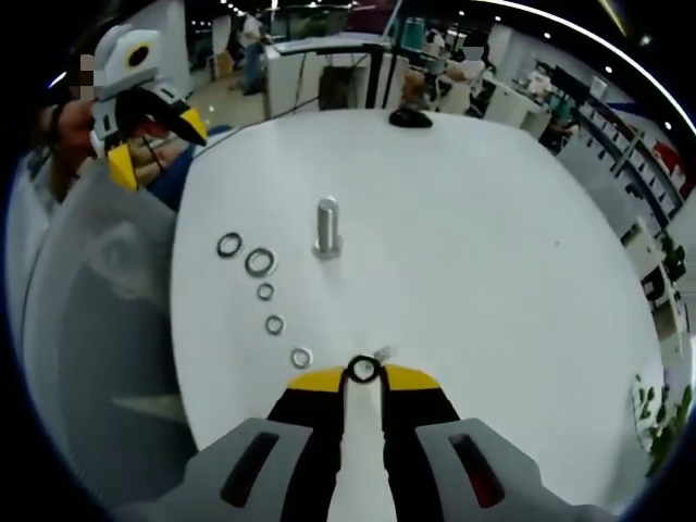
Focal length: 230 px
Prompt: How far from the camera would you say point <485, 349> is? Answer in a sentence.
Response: It's roughly 204 millimetres from the lens.

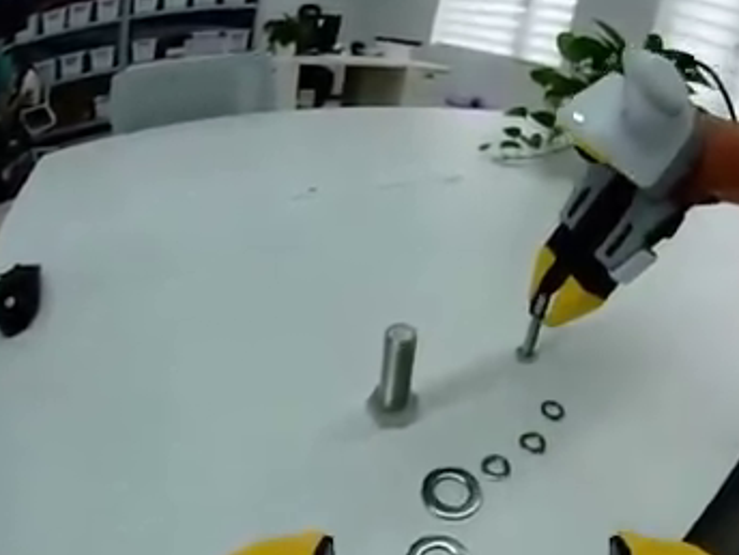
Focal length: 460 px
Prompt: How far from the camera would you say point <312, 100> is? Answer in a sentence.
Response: It's roughly 3436 millimetres from the lens.

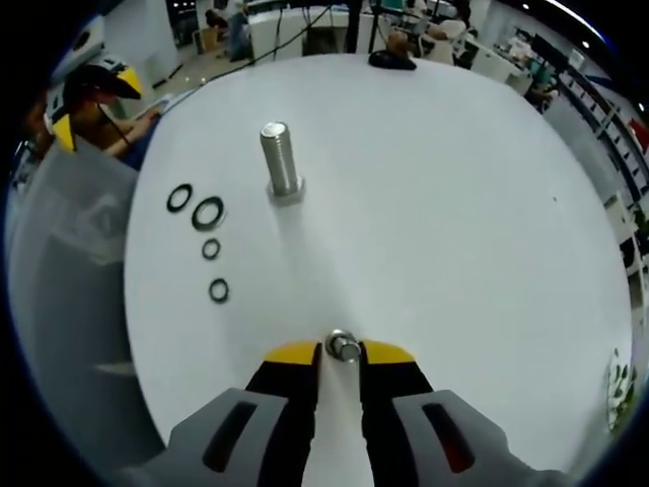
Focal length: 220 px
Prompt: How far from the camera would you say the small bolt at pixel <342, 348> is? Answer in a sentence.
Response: It's roughly 123 millimetres from the lens.

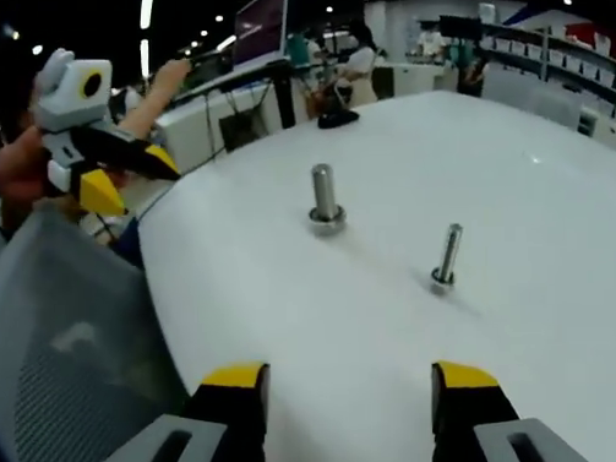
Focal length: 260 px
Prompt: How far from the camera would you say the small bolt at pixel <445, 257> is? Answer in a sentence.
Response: It's roughly 154 millimetres from the lens.

